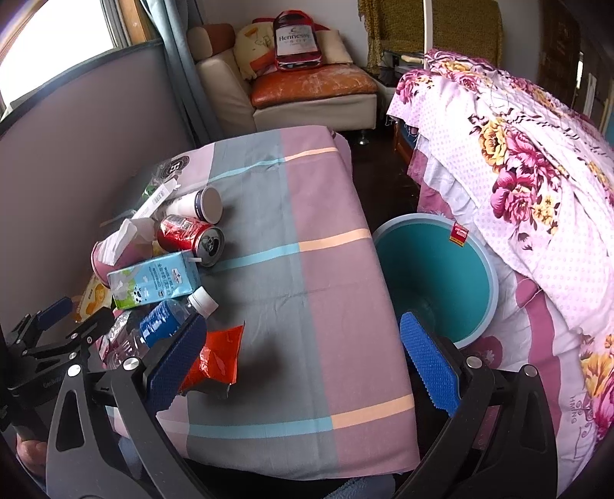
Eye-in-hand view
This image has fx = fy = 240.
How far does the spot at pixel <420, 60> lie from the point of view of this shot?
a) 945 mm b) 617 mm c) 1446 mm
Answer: a
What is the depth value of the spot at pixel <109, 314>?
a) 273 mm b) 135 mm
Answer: a
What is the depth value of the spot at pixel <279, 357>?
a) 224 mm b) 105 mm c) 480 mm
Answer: a
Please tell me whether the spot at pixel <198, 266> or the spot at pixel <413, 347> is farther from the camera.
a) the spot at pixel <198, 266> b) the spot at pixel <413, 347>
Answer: a
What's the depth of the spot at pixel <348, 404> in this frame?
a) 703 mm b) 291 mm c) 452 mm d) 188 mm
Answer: d
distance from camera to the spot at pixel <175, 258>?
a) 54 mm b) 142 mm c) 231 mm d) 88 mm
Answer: c
